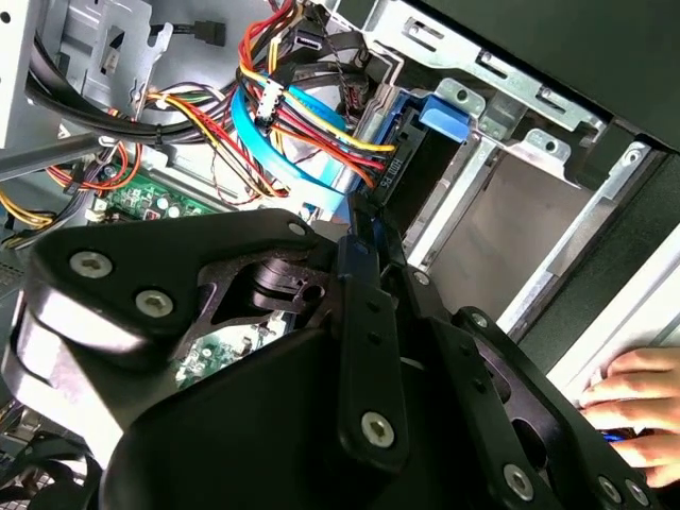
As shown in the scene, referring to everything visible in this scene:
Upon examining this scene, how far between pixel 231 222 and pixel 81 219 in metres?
0.27

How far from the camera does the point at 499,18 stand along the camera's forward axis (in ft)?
0.39

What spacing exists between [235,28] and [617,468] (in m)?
0.30

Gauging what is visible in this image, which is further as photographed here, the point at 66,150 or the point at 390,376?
the point at 66,150

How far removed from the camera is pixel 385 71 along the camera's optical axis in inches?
10.05

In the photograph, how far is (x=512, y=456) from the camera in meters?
0.07

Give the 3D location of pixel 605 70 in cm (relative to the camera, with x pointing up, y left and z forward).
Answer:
(5.4, -7.9, 12.3)

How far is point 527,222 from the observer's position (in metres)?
0.21

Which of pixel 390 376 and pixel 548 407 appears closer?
pixel 390 376

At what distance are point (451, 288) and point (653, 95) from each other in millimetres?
169

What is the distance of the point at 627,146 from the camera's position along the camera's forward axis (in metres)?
0.13

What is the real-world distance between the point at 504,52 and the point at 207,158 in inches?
9.05

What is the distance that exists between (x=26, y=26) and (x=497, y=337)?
6.88 inches

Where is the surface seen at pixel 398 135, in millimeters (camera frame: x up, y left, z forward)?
(42, -22, 151)

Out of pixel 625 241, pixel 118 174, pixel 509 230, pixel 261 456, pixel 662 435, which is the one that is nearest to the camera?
pixel 261 456

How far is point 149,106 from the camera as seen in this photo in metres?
0.26

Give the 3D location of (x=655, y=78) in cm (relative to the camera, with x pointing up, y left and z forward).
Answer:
(5.2, -9.3, 12.3)

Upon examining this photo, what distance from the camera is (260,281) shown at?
10.9cm

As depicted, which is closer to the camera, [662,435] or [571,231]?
[571,231]

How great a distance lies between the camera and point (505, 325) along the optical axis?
16.2 centimetres

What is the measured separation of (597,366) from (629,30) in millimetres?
333

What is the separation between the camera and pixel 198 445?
58mm

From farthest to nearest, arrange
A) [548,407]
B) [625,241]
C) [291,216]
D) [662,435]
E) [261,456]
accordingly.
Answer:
[662,435] → [625,241] → [291,216] → [548,407] → [261,456]
